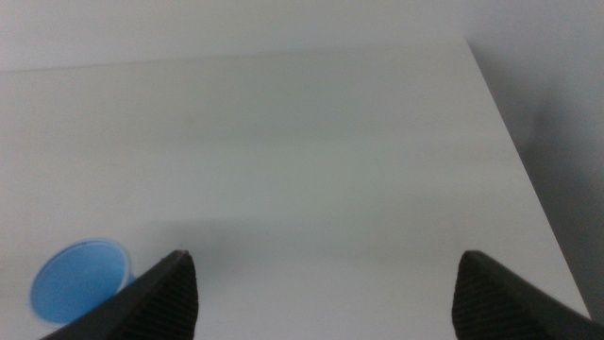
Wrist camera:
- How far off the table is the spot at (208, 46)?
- 3.3 cm.
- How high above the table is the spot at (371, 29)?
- 3.9 cm.
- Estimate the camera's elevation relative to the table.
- 33.2 cm.
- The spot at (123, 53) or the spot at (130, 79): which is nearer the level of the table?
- The spot at (130, 79).
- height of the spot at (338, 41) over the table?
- 2.4 cm.
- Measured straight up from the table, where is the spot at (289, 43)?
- 2.7 cm.
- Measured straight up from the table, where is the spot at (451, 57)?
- 0.0 cm.
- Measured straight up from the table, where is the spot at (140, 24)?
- 7.3 cm.
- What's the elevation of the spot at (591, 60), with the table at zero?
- 2.2 cm.
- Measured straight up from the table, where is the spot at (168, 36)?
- 5.2 cm.
